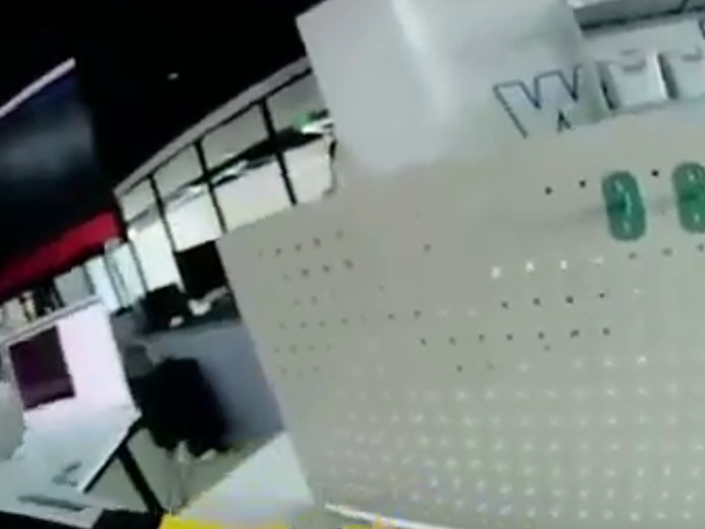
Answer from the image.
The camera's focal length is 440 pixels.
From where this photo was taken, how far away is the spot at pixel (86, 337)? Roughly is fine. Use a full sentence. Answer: In camera coordinates, the spot at pixel (86, 337) has a depth of 75 centimeters.
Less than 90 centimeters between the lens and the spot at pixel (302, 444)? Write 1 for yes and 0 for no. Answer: 1
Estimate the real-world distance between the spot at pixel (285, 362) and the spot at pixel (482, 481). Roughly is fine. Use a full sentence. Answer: The spot at pixel (482, 481) lies at a distance from the spot at pixel (285, 362) of about 24 centimeters.
